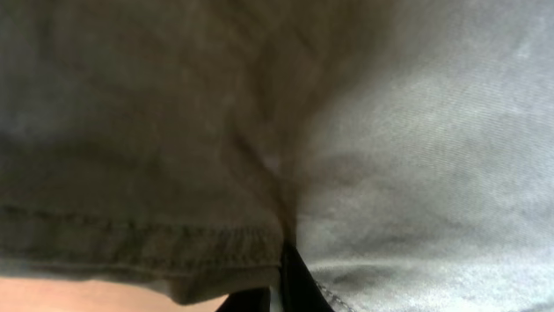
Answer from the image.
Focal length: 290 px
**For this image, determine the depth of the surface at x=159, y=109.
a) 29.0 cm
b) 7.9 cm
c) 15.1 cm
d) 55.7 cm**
b)

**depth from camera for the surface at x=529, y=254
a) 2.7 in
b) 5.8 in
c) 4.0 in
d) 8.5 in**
c)

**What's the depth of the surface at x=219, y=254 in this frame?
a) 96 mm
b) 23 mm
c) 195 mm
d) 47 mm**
a)

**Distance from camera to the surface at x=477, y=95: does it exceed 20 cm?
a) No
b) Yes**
a)

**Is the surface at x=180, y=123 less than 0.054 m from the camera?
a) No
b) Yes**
a)

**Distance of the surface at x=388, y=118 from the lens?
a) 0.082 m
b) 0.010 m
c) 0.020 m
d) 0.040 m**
a)

